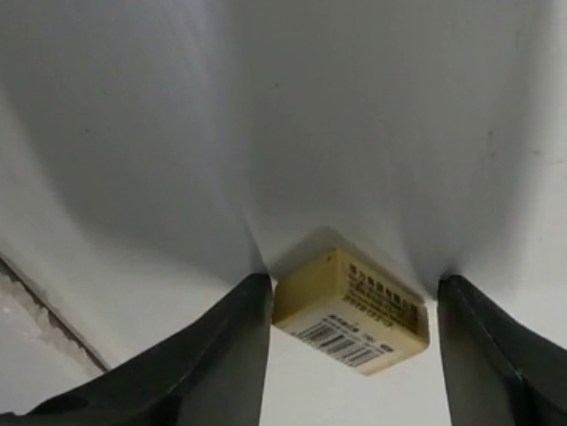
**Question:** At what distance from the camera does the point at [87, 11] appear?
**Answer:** Roughly 10.1 cm.

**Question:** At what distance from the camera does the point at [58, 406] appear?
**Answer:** Roughly 7.7 cm.

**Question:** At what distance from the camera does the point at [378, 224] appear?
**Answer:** Roughly 13.0 cm.

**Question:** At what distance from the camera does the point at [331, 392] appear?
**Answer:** Roughly 18.6 cm.

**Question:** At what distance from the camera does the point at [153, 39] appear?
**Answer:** Roughly 10.4 cm.

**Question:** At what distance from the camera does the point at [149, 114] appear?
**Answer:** Roughly 11.5 cm.

